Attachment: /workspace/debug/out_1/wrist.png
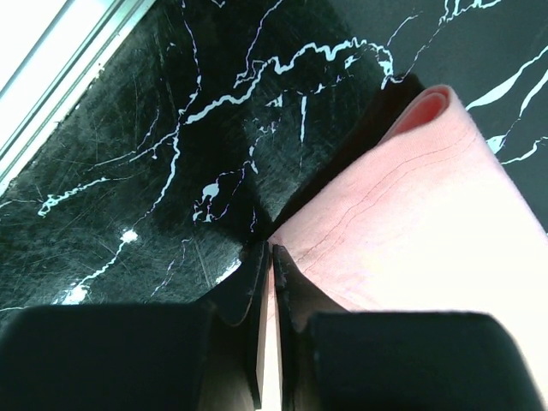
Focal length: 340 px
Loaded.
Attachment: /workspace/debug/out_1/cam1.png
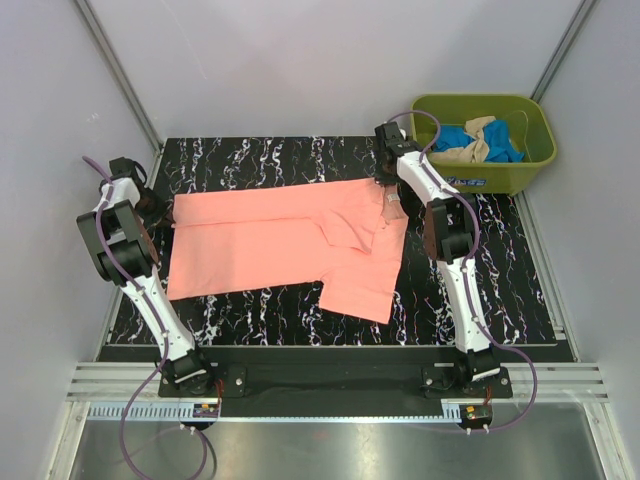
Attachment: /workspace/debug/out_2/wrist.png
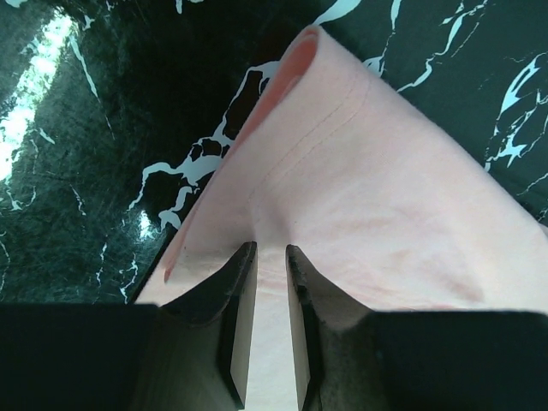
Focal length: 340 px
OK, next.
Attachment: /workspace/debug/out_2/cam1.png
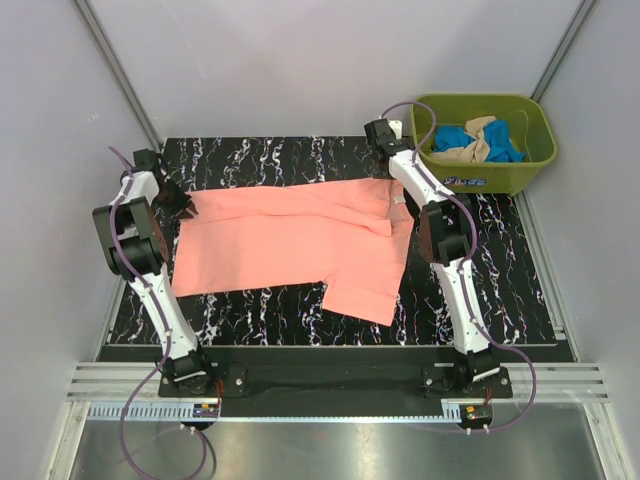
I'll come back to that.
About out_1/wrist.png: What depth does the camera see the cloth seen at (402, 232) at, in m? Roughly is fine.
about 0.16 m
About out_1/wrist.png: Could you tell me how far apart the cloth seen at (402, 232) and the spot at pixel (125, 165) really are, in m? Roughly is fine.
about 0.13 m
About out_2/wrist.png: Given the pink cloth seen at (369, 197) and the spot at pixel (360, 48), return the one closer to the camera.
the spot at pixel (360, 48)
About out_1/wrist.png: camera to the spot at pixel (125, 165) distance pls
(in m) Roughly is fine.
about 0.12 m
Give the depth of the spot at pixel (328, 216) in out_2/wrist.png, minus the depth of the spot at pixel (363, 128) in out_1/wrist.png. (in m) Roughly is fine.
0.02 m
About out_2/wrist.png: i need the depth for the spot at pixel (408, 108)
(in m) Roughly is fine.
about 0.13 m
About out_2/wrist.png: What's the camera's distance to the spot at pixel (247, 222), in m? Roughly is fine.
about 0.14 m
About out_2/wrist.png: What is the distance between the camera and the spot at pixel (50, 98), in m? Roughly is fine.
about 0.10 m
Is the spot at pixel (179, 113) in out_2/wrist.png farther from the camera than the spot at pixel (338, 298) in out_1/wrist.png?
yes
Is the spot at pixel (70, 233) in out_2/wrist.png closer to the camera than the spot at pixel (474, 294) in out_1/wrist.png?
yes
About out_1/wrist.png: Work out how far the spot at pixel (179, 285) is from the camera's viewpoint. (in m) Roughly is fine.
about 0.15 m
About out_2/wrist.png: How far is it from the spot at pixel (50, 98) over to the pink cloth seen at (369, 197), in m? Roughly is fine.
about 0.13 m
